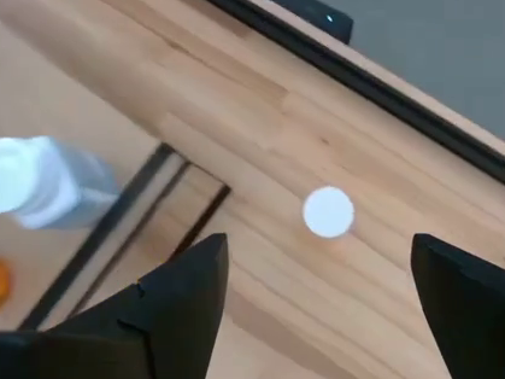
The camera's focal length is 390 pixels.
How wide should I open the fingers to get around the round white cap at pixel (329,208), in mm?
The round white cap at pixel (329,208): about 44 millimeters.
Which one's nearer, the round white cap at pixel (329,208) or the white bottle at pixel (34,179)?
The white bottle, it seems.
